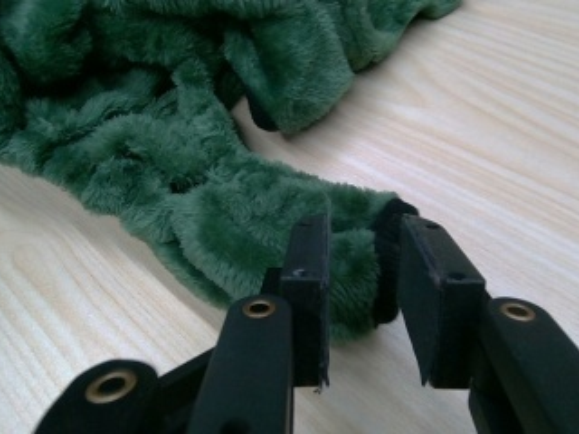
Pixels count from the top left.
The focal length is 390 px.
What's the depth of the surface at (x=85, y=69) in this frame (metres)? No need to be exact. 0.17 metres.
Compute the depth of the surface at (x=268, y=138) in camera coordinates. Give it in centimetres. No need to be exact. 19 centimetres.
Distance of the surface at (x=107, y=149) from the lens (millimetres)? 153 millimetres.
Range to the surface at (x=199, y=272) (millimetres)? 142 millimetres.
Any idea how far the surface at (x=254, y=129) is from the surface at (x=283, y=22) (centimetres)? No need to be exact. 5 centimetres.
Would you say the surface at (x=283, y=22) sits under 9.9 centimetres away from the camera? No.
